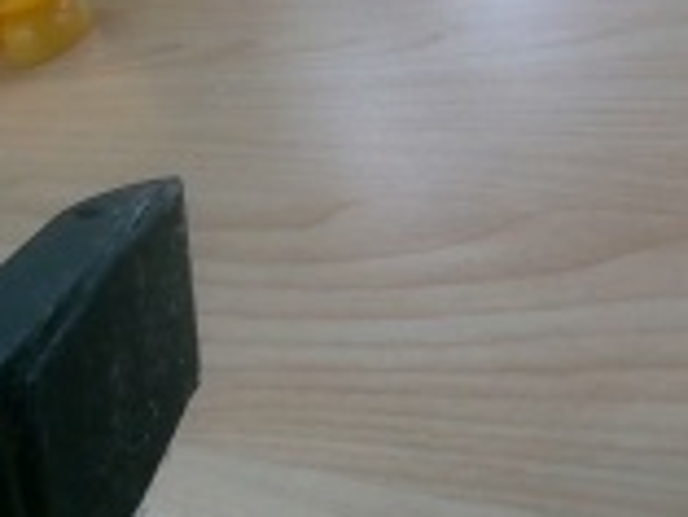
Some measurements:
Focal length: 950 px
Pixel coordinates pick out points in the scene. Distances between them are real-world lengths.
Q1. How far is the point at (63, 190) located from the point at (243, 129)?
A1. About 0.060 meters

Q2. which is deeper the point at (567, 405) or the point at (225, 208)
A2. The point at (225, 208)

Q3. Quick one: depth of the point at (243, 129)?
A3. About 0.316 meters

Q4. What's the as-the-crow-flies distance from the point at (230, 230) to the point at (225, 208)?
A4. About 0.012 meters

